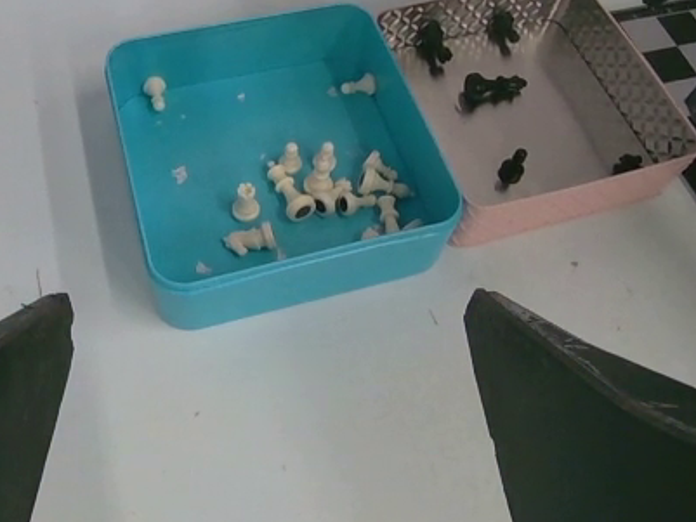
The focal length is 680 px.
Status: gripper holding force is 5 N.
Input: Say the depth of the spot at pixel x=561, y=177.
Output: approx. 481 millimeters
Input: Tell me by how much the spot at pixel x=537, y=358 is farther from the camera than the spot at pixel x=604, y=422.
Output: approx. 22 millimeters
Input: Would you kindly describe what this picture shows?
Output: The picture shows white chess pieces in a blue tray and black chess pieces in a pink tray on a white surface, with dark gripper fingers at the lower left and right.
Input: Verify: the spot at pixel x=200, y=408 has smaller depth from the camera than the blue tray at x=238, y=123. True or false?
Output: true
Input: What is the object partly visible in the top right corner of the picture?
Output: It is part of a black and white checkered board.
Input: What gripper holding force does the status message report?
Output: 5 N
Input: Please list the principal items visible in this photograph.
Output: Blue tray, pink tray, white and black chess pieces, part of a checkered board, dark gripper fingers
